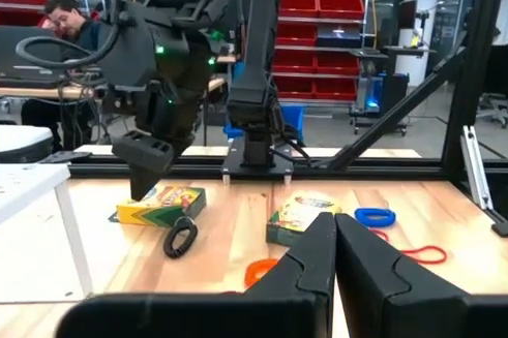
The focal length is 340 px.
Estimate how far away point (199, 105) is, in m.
0.411
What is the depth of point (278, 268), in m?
0.070
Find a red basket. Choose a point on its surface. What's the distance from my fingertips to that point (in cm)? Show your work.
Where the fingertips would meet: at (336, 231), depth ≈ 11.0 cm
Red basket: at (337, 5), depth ≈ 346.4 cm
Ahead = object depth - fingertip depth = 346.4 - 11.0 = 335.4 cm
Right of the fingertips ≈ 33.1 cm
Down from the fingertips ≈ -175.3 cm
Distance = sqrt(ahead^2 + right^2 + down^2) = sqrt(335.4^2 + 33.1^2 + (-175.3)^2) = 379.9 cm
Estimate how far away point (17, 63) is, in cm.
183.8
